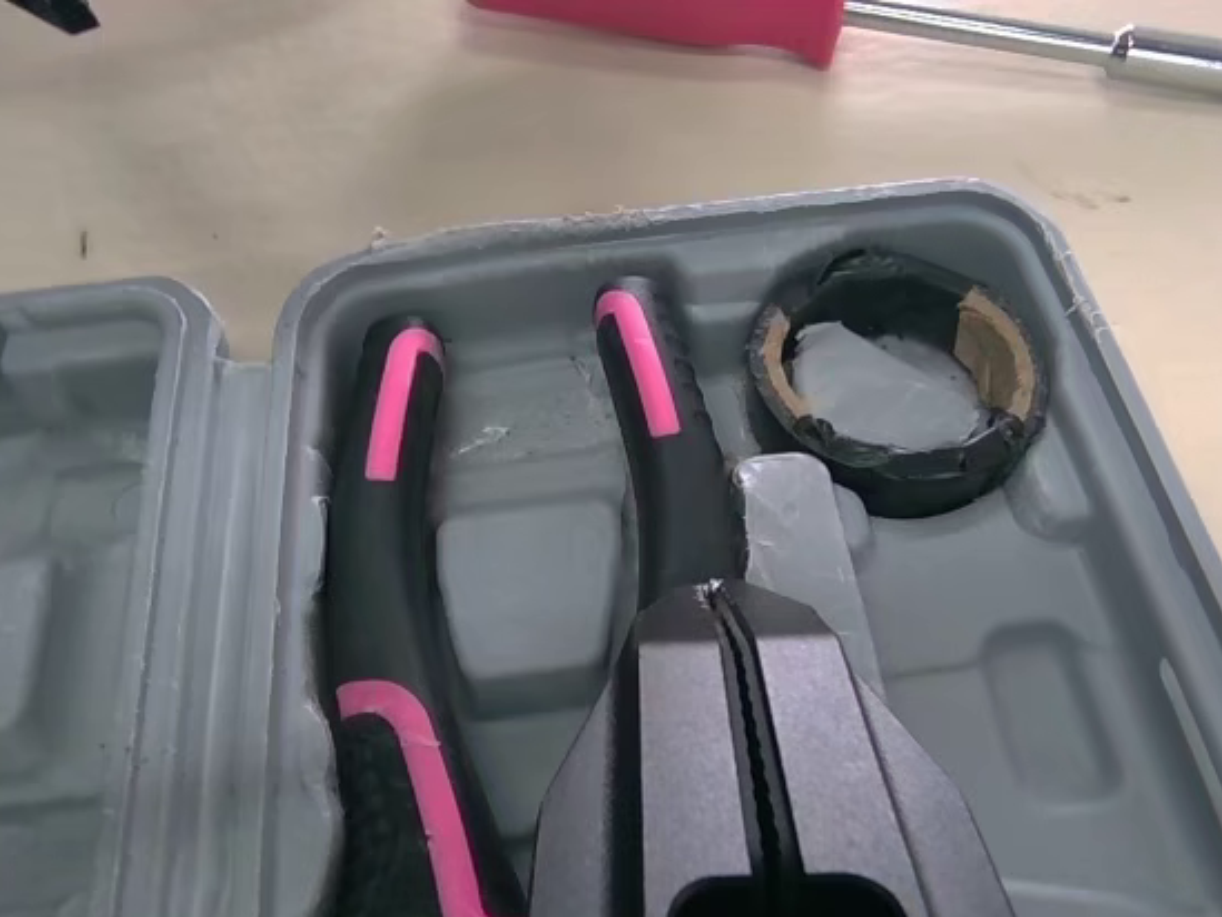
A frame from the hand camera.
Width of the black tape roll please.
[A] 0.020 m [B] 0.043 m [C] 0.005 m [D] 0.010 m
B

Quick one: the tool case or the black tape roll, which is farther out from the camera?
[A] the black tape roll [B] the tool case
A

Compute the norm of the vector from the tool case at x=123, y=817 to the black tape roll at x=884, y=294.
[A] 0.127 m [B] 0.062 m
A

